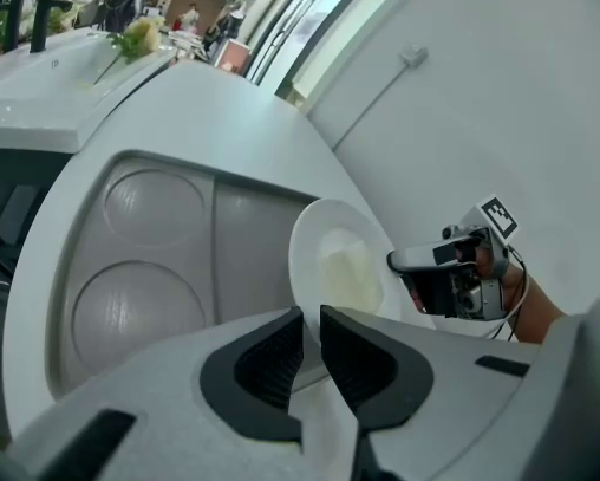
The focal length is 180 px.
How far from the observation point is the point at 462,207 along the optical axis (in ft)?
1.37

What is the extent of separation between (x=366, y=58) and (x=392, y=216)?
0.76 meters

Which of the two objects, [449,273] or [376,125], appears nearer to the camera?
[449,273]

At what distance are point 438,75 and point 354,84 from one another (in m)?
0.38

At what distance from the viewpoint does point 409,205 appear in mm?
542

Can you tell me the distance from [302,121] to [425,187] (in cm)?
57.6

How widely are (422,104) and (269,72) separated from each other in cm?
216.6

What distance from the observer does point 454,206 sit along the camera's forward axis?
43.5 centimetres

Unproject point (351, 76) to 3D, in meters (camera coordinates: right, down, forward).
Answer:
(0.248, -0.779, 0.625)

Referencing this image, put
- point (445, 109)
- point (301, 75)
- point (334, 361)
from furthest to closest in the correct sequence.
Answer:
point (301, 75) → point (445, 109) → point (334, 361)

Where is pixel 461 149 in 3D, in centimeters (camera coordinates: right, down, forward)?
(50.2, -26.8, 39.1)

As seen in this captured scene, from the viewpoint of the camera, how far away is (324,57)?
111.8cm

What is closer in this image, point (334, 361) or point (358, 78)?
point (334, 361)

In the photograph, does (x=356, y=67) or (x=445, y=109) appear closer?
(x=445, y=109)

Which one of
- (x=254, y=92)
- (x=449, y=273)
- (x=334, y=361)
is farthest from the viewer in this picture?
(x=254, y=92)

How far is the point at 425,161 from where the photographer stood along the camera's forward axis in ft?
1.58

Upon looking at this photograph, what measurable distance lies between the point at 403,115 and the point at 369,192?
0.33 metres

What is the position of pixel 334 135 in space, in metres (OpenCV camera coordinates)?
(0.163, -0.486, 0.731)

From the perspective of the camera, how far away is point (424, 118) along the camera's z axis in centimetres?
45.4

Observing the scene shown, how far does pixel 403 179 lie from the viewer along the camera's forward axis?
546 mm

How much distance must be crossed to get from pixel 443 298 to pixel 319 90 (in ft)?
3.40

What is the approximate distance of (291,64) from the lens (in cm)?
135.5

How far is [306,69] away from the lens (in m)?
1.27
